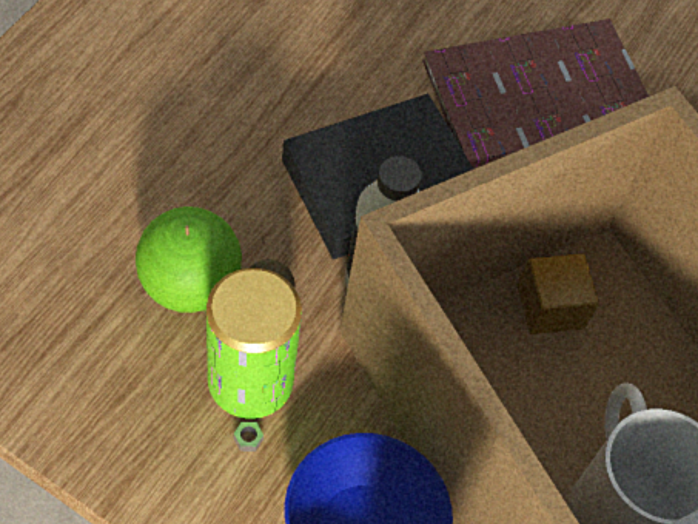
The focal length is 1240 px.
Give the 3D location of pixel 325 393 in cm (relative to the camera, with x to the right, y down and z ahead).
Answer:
(-1.8, 10.1, 95.4)

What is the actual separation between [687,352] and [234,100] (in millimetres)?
433

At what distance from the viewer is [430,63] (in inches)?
43.75

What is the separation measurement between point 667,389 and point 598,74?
302mm

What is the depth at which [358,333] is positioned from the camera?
3.088 ft

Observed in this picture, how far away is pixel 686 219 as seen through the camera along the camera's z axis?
94.5cm

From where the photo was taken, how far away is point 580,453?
945 millimetres

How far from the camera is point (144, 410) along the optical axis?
0.932 m

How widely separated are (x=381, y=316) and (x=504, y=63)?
0.343 m

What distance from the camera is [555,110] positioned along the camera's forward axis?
1.097m

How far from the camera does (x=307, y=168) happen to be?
1.020m

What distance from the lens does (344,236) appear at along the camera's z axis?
990 millimetres

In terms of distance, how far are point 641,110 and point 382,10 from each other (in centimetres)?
33.3

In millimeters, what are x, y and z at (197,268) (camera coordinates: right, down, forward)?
(-113, 5, 920)
